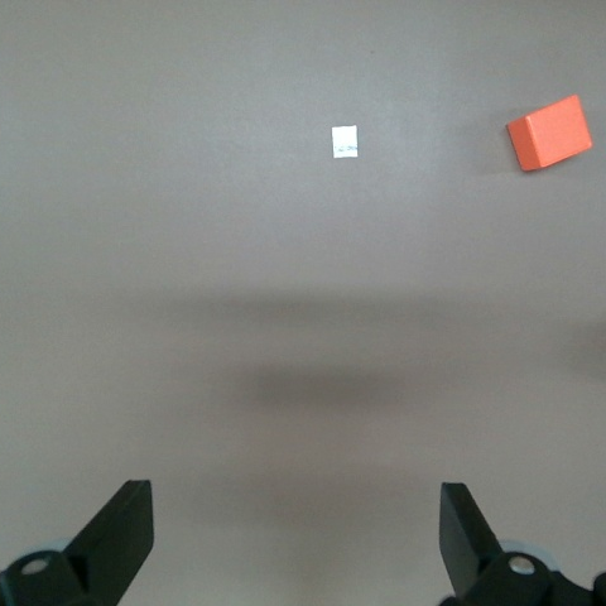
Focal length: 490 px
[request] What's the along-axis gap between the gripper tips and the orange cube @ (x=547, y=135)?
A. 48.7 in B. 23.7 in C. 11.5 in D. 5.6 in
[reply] C. 11.5 in
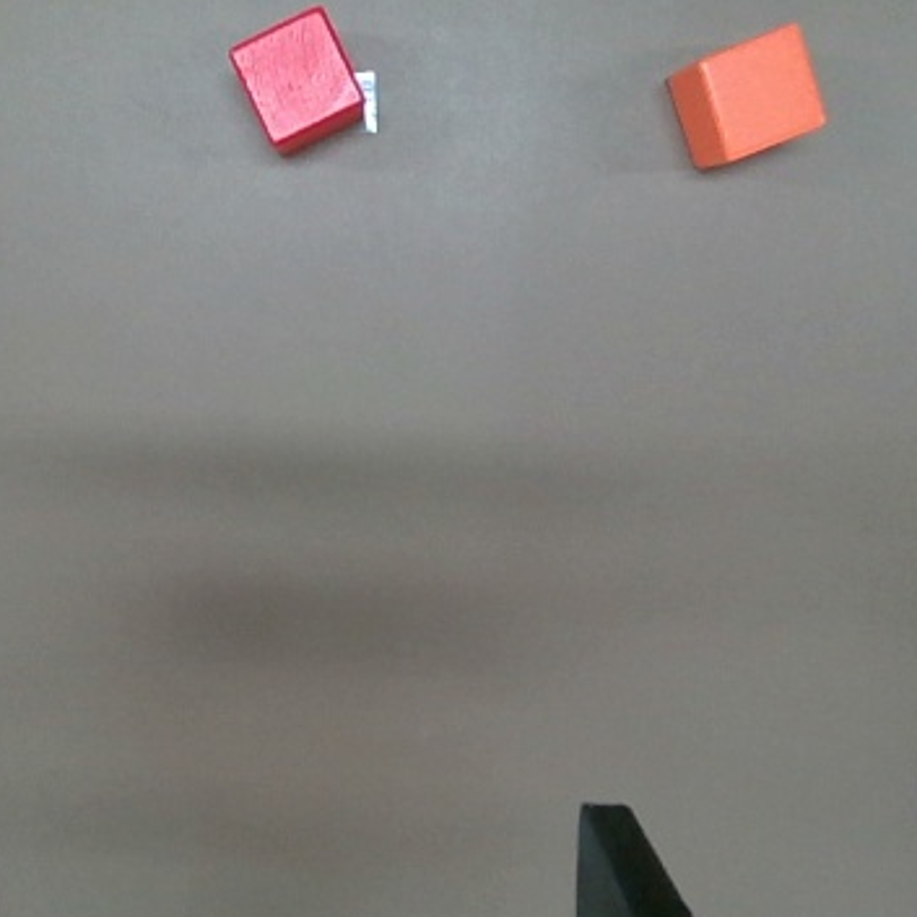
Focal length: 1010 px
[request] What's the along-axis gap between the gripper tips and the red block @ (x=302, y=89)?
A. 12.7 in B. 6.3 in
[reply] A. 12.7 in
